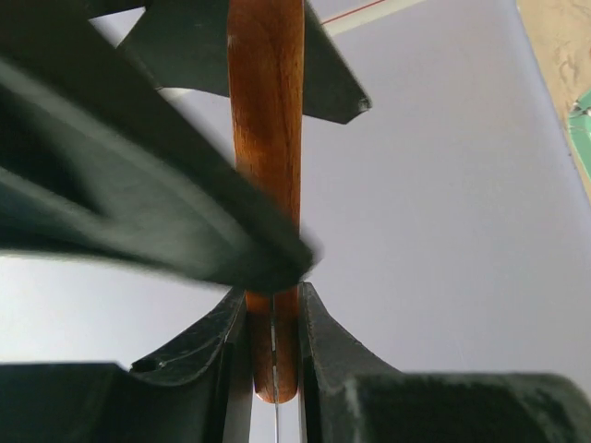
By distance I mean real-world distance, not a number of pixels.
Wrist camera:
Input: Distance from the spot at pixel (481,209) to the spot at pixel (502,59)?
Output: ~0.236 metres
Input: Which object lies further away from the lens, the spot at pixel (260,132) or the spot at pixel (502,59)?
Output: That would be the spot at pixel (502,59).
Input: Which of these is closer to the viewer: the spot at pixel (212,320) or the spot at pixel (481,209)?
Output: The spot at pixel (212,320).
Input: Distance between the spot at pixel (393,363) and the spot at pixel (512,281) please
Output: Straight line: 0.222 metres.
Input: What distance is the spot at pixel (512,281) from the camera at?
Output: That's 0.601 metres.
